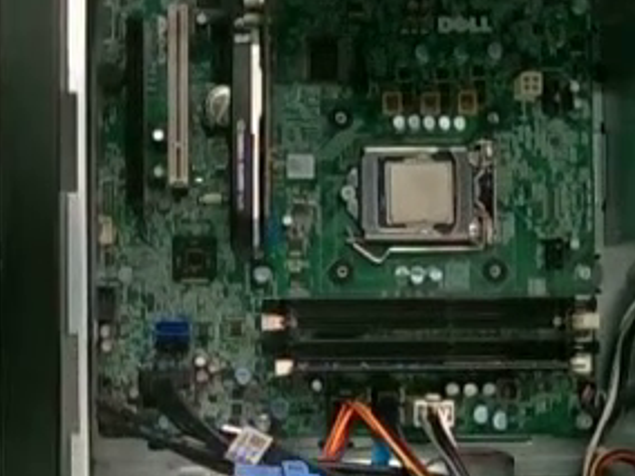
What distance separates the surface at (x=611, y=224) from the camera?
17.8 inches.
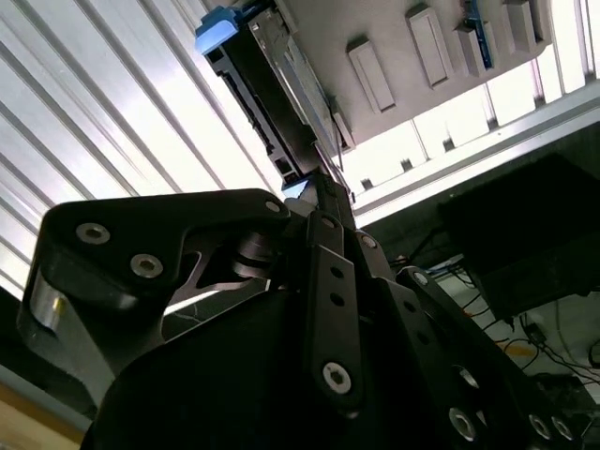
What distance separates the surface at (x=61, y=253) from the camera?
2.7 inches.
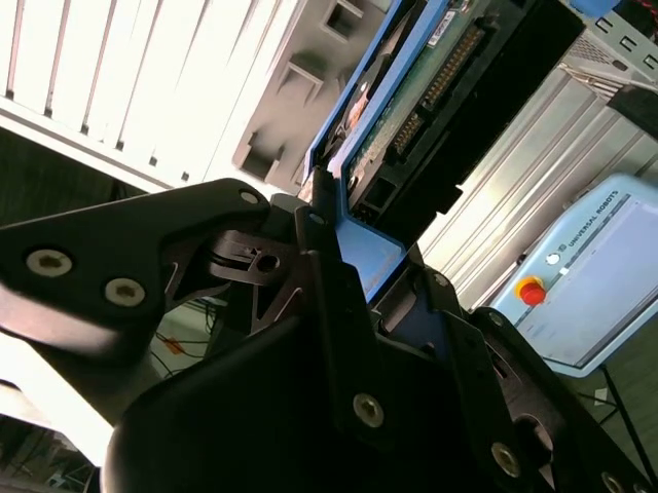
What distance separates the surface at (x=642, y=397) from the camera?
71.2 inches.
